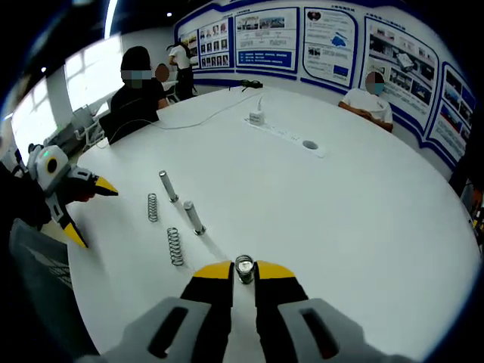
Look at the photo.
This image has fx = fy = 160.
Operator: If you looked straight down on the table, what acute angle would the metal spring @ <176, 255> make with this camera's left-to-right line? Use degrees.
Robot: Approximately 69°.
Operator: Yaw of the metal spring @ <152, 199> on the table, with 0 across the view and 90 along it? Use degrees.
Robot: Approximately 69°.
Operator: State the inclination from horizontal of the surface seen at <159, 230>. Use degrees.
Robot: Approximately 0°.
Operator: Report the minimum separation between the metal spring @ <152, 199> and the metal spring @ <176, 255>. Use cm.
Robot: Approximately 2.7 centimeters.
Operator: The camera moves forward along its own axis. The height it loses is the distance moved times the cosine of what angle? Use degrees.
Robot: Approximately 46°.
